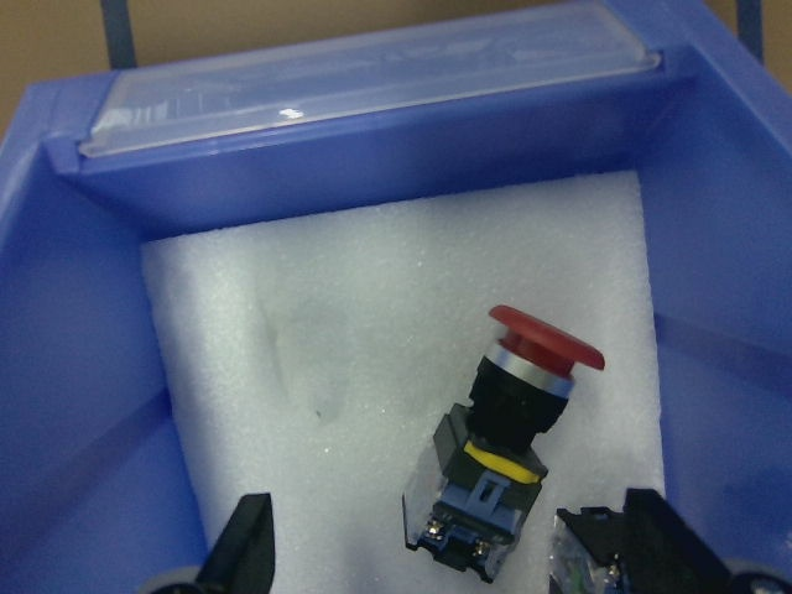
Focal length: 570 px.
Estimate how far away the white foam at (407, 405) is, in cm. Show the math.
Actual span ≈ 17.2 cm
Opposite edges: (180, 437), (656, 371)
Span in the image = √((656 - 180)² + (437 - 371)²) = 481 px
Depth = focal length × actual span / span in the image = 570 × 17.2 / 481 = 20.4 cm
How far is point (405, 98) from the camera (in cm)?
15.8
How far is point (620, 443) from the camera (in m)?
0.21
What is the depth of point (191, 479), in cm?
20.7
